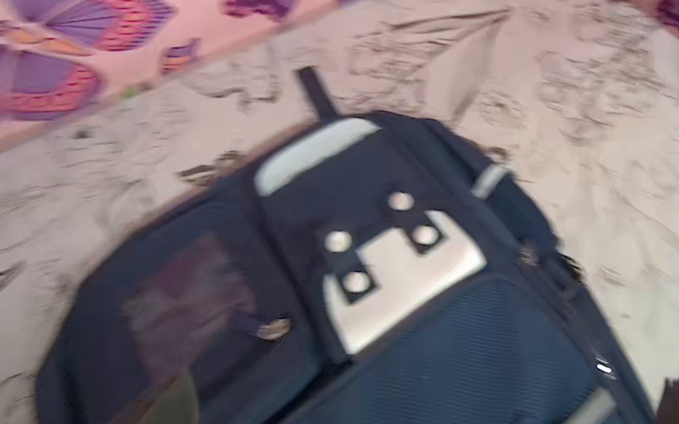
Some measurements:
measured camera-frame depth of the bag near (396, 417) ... 30.2 centimetres.
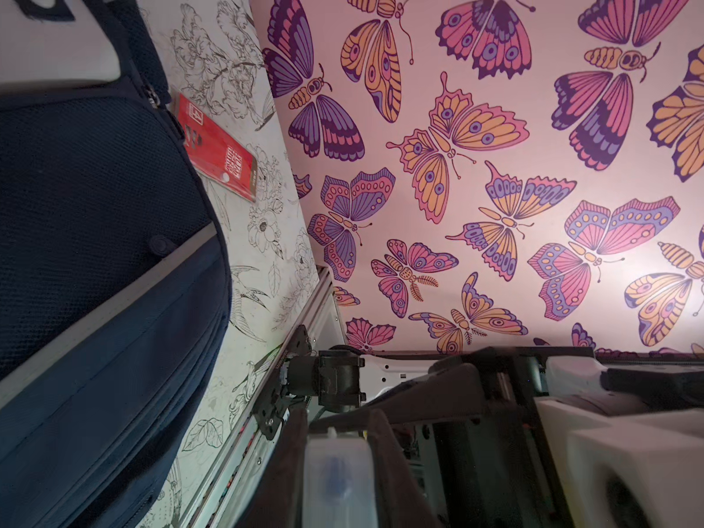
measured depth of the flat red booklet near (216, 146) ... 39.9 centimetres.
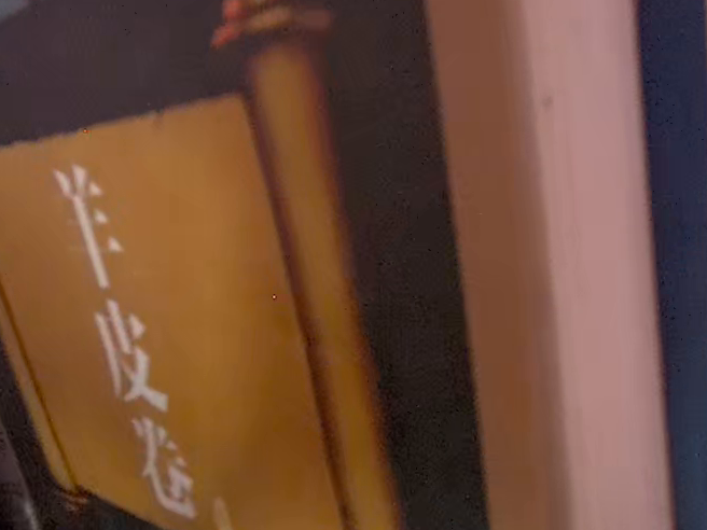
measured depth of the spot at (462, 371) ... 6.4 centimetres.
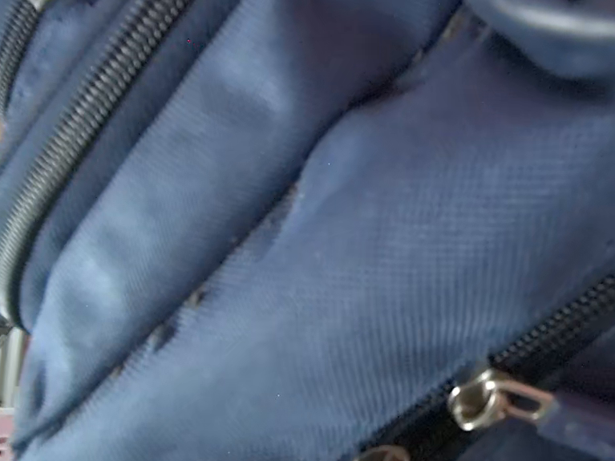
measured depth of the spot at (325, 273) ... 8.7 centimetres.
